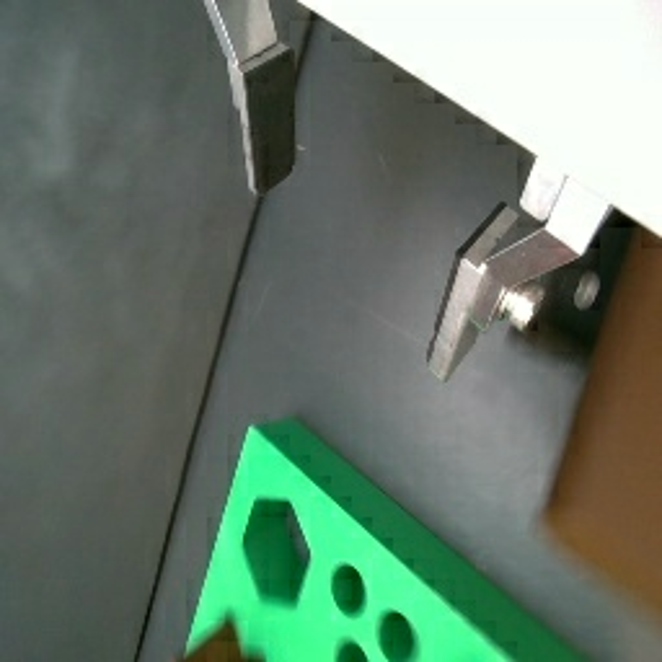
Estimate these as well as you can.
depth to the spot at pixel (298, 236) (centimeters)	31
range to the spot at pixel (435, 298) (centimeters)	26
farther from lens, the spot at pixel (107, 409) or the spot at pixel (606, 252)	spot at pixel (107, 409)
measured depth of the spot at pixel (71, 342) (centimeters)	31
